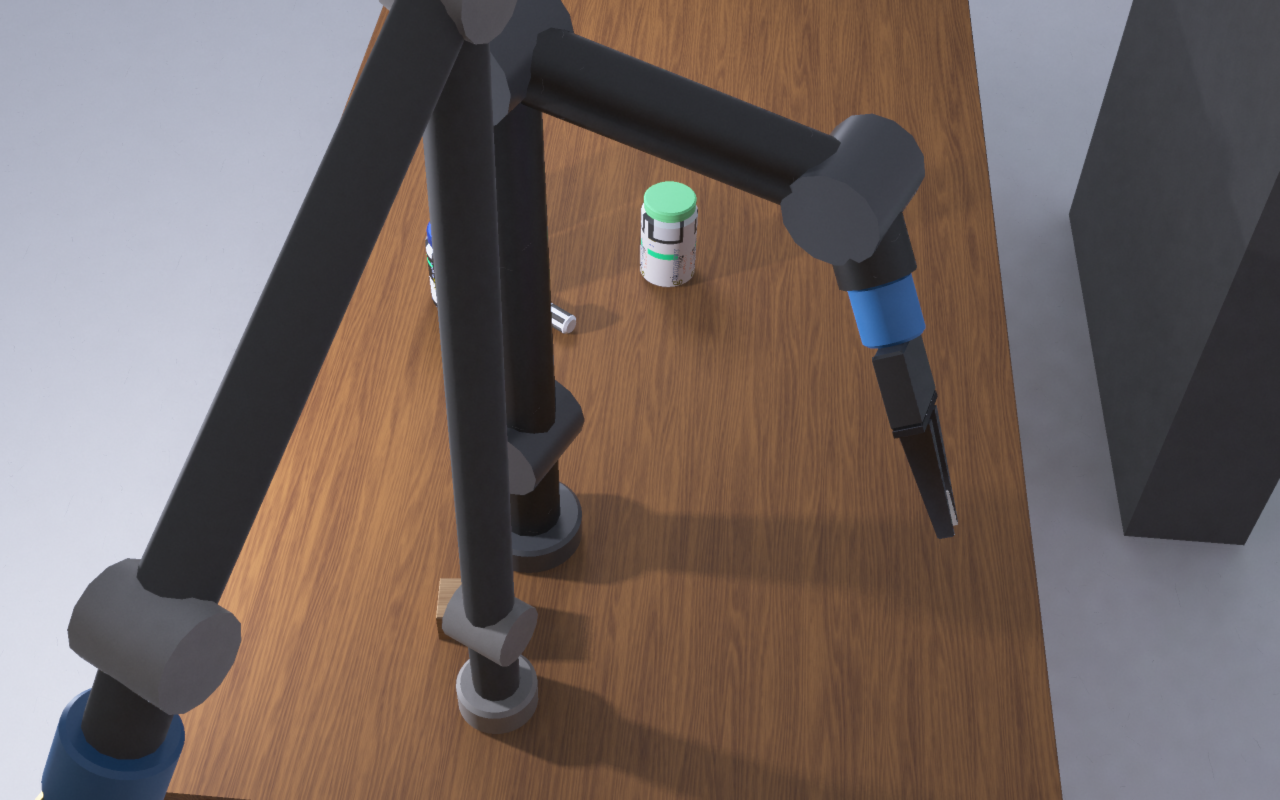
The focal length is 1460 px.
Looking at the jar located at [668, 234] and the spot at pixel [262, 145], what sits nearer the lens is the jar located at [668, 234].
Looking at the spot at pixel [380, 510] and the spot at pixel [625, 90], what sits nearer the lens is the spot at pixel [625, 90].
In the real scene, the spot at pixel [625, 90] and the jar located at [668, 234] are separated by 0.63m, point to point.
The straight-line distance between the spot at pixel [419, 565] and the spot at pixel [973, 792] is 0.57m.
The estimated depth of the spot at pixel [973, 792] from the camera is 1.30m.
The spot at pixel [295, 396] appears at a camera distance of 0.75m.
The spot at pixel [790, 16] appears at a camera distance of 2.14m.
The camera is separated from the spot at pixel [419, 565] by 1.46m.
